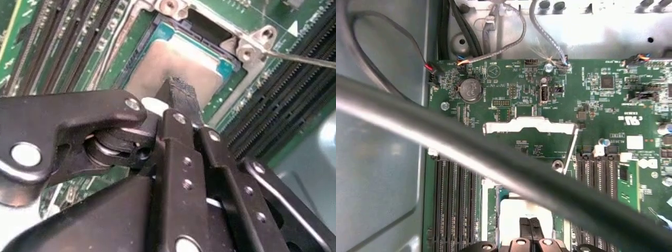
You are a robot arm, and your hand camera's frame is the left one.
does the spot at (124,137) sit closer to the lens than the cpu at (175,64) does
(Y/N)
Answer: Y
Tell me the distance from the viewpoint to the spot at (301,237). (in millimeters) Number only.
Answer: 105
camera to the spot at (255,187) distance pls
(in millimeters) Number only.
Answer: 103
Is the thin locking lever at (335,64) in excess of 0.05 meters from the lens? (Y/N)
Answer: Y
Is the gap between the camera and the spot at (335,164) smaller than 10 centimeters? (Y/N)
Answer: N
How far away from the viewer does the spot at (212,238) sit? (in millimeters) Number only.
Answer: 80
